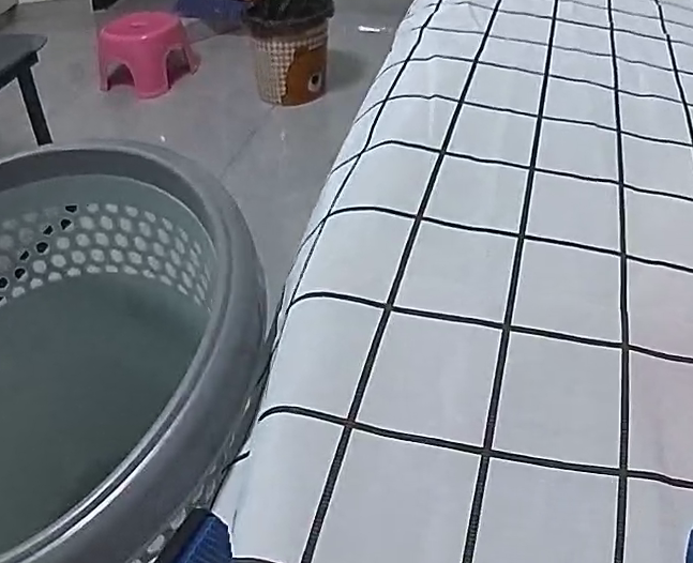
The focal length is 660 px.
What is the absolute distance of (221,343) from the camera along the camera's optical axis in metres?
0.233

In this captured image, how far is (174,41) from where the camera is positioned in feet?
6.098

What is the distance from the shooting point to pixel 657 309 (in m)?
0.207

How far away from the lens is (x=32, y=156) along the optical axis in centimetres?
33.7

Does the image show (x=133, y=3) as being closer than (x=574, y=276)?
No

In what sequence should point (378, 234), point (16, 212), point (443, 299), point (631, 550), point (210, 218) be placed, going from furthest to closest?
1. point (16, 212)
2. point (210, 218)
3. point (378, 234)
4. point (443, 299)
5. point (631, 550)

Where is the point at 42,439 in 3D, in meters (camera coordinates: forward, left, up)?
(0.360, 0.187, -0.089)

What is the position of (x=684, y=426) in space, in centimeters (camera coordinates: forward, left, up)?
(17.3, -10.0, -4.3)

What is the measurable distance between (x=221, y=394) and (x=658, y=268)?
0.537 feet

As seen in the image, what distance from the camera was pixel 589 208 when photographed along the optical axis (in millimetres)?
248

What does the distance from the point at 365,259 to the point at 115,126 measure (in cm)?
176.4

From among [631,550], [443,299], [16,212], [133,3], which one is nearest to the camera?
[631,550]

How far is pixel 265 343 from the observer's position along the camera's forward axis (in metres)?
0.245

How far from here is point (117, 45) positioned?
1.828 meters

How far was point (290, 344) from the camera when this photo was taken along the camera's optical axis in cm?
20.8

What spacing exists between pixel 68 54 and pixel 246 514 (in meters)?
2.490

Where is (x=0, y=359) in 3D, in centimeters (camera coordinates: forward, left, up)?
(38.4, 22.7, -4.4)

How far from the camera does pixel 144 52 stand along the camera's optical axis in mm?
1815

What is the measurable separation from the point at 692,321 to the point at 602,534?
0.090m

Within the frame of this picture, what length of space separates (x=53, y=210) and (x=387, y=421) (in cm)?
26.9

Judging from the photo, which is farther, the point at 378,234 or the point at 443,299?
the point at 378,234

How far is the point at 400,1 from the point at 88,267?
7.226 feet

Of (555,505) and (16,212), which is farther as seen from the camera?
(16,212)
